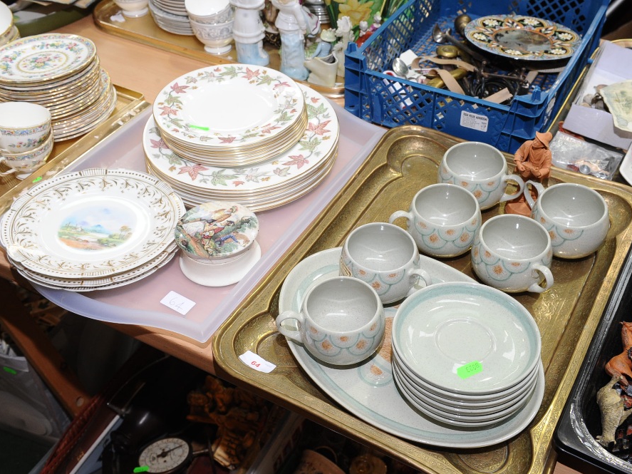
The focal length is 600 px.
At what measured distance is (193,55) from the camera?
5.24 ft

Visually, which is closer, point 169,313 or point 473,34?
point 169,313

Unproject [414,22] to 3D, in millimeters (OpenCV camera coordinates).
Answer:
(253, -552, 1540)

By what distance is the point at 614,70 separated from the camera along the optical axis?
1418mm

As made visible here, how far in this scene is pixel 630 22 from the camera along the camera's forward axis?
210 cm

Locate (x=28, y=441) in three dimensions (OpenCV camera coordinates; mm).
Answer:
(-866, 615, 1831)

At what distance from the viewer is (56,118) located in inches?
52.0

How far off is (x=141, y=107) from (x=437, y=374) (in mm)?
968

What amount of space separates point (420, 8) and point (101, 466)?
1.39 metres

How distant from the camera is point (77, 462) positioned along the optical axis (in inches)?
56.9

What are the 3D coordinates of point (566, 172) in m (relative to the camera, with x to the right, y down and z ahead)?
(0.48, -0.12, 1.13)

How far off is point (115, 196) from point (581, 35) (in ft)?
3.96

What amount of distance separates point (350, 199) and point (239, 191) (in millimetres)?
207

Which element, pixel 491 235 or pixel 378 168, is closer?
pixel 491 235

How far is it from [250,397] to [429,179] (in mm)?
684

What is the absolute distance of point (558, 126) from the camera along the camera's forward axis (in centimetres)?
129

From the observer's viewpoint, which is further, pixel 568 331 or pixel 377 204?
pixel 377 204

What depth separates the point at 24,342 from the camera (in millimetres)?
1497

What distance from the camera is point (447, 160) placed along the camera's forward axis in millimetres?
1129

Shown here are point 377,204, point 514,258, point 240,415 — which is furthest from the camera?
point 240,415

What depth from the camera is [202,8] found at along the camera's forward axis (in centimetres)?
156

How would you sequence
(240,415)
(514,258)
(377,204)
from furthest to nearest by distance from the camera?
(240,415), (377,204), (514,258)

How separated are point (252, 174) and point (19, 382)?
94 centimetres
